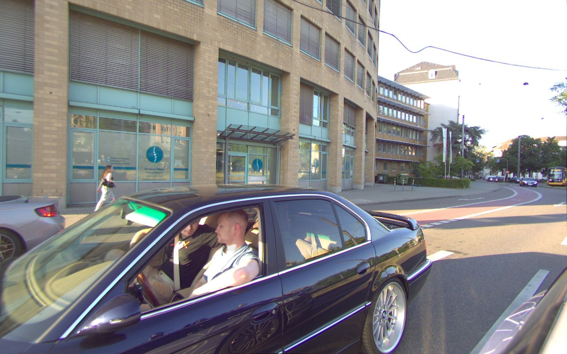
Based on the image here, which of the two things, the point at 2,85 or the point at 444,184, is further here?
the point at 444,184

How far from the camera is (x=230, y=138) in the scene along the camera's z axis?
47.1ft

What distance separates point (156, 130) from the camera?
15.2 metres

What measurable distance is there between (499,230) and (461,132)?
2052 inches

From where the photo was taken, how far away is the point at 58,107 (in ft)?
32.3

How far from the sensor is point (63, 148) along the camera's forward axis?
9966mm

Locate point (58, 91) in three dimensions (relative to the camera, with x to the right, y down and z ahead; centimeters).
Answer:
(-741, -266, 983)

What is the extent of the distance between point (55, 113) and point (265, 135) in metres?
8.93

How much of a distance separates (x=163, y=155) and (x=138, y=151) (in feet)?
3.33

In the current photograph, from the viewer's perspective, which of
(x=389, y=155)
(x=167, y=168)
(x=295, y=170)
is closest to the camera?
(x=167, y=168)

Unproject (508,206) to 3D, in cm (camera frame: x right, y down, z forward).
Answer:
(1198, 166, 1532)

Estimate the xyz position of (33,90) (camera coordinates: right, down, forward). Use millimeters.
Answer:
(-8119, -2657, 9669)

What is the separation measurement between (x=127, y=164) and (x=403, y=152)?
50.4 metres

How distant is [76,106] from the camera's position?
35.2 ft

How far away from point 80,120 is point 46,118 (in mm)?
3078

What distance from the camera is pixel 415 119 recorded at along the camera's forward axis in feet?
183

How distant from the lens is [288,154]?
54.4 feet

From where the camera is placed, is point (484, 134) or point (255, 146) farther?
point (484, 134)

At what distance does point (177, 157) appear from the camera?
514 inches

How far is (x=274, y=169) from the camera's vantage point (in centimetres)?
1678

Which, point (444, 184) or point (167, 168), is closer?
point (167, 168)

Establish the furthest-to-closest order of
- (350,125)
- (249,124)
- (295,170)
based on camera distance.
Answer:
1. (350,125)
2. (295,170)
3. (249,124)

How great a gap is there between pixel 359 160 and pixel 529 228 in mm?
16999
